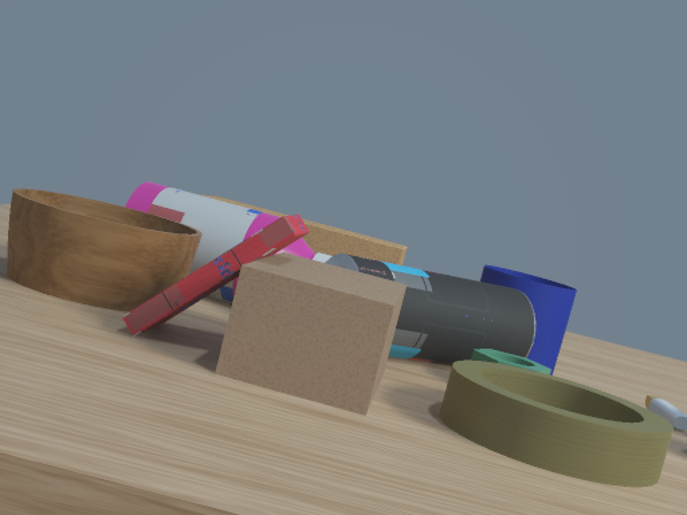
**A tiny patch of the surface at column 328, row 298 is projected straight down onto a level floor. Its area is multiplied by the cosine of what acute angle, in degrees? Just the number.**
90

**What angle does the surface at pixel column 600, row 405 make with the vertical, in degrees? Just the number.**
0

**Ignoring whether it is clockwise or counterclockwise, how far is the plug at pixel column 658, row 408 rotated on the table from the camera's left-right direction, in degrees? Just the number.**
87

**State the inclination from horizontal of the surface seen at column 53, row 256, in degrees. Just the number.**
81

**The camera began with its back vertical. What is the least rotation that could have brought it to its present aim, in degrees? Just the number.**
5

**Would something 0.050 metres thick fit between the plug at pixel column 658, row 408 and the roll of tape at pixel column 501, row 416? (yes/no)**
yes

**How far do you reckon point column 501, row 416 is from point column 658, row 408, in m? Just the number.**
0.228

